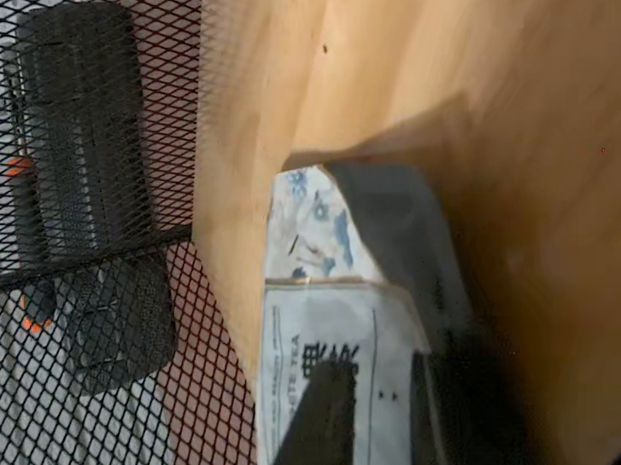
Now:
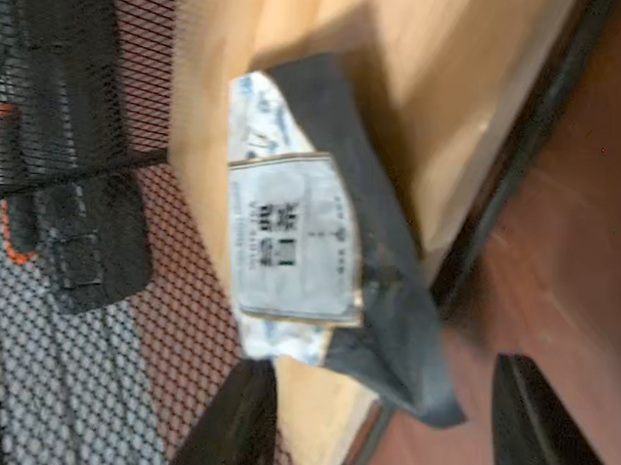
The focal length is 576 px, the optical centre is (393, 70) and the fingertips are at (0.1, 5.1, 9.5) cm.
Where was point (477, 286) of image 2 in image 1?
out of view
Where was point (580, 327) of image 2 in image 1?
out of view
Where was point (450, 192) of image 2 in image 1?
[616, 390]
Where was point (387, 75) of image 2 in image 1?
[510, 205]
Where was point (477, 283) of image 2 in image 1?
out of view
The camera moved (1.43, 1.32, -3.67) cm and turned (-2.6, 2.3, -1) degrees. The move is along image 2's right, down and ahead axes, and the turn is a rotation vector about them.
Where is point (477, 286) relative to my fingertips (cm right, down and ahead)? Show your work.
Same point in image 1: out of view, so can't triangulate
Depth by eye ≈ 12.2 cm
Right of the camera ≈ 1.8 cm
Down from the camera ≈ 4.3 cm
Offset = (right, down, depth) - fingertips = (1.8, 4.3, 12.2) - (0.1, 5.1, 9.5) = (1.7, -0.8, 2.7) cm
Between the fingers? no
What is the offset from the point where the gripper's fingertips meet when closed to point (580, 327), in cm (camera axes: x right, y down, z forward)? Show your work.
Same point in image 1: out of view, so can't triangulate
Depth by eye ≈ 10.1 cm
Right of the camera ≈ 3.3 cm
Down from the camera ≈ 4.2 cm
Offset = (right, down, depth) - fingertips = (3.3, 4.2, 10.1) - (0.1, 5.1, 9.5) = (3.2, -0.9, 0.6) cm
Between the fingers? maybe
